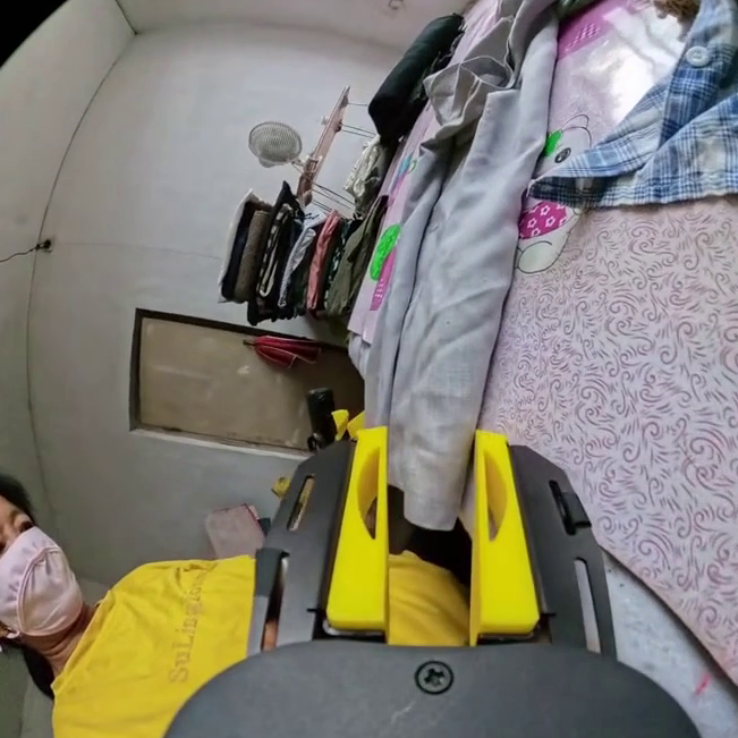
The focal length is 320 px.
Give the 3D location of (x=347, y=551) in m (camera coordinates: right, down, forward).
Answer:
(-0.006, 0.042, 0.067)

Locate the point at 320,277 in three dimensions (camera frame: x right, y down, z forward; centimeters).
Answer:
(-16.7, -30.8, 106.8)

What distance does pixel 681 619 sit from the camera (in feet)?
0.134

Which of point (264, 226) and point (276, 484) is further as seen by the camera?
point (276, 484)

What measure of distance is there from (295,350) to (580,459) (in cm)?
198.6

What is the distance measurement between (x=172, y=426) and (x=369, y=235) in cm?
200.0

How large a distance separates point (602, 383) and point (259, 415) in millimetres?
2224

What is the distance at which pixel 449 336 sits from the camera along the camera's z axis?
17.3cm

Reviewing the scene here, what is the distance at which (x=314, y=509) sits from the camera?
0.261ft

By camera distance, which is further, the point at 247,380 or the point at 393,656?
the point at 247,380

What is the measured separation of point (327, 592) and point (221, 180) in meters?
2.246

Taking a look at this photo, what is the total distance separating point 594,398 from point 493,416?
0.063 metres

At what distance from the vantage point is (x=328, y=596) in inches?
2.26

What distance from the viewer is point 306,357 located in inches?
79.98

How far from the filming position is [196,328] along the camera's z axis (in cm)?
193.6

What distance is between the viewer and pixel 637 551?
0.064 m

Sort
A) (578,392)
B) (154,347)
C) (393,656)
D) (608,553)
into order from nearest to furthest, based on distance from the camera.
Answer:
(393,656)
(608,553)
(578,392)
(154,347)

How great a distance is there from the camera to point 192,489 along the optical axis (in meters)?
2.089

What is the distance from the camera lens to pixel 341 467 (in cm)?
9.4

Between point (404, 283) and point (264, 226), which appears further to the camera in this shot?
point (264, 226)

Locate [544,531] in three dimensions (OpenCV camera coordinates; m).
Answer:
(0.043, 0.039, 0.064)

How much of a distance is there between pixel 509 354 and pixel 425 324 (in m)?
0.059

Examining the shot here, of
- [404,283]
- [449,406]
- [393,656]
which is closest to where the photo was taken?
[393,656]
